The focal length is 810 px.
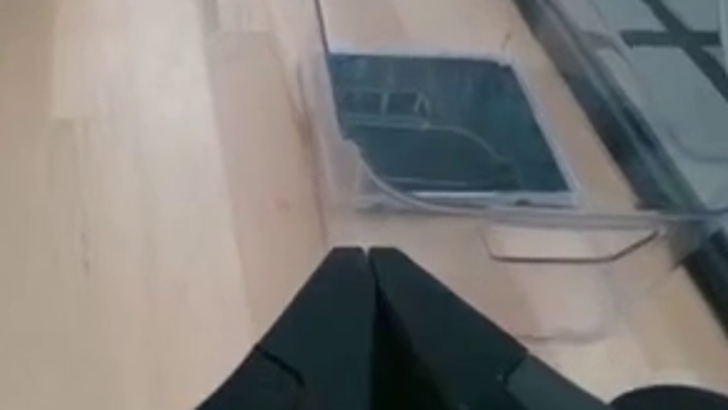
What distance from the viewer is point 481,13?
1.946 feet

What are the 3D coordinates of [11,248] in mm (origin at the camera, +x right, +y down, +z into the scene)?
(-168, 21, 375)

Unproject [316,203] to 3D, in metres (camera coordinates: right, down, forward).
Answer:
(-0.026, -0.001, 0.436)

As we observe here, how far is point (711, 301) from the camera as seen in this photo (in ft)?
1.468

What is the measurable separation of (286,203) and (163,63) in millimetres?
131

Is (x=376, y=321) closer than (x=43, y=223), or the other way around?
(x=376, y=321)

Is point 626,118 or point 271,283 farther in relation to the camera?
point 626,118

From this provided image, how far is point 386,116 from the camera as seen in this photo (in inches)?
19.45

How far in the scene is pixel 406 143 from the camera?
0.480 m

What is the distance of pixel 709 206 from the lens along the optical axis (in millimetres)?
479

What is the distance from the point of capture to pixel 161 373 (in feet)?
1.147

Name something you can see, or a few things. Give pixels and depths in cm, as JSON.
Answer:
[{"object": "dark case", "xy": [449, 121], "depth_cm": 50.2}]

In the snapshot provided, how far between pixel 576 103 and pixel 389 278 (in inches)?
18.68

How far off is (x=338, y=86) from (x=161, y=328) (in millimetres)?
205

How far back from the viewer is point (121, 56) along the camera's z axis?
485 millimetres

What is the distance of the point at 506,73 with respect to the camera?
0.547m

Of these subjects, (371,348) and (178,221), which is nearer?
(371,348)

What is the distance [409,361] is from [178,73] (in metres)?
0.432
